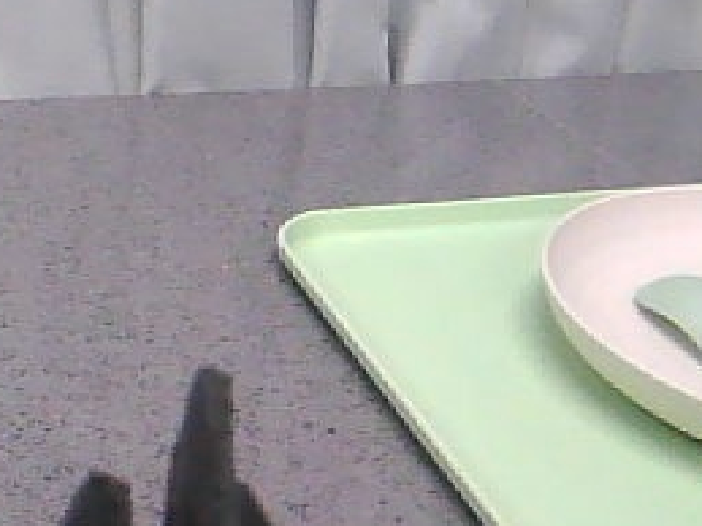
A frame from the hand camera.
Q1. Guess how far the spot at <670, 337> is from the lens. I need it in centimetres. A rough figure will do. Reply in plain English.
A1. The distance from the camera to the spot at <670, 337> is 56cm.

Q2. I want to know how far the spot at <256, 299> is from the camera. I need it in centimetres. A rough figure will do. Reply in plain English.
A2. In camera coordinates, the spot at <256, 299> has a depth of 57cm.

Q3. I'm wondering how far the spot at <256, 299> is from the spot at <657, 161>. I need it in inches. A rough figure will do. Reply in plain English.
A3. distance from the spot at <657, 161> to the spot at <256, 299> is roughly 12in

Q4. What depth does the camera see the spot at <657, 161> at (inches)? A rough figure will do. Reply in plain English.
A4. The depth of the spot at <657, 161> is 30in.

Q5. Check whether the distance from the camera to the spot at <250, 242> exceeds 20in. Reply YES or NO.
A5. YES

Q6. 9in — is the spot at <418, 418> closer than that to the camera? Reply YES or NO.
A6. NO

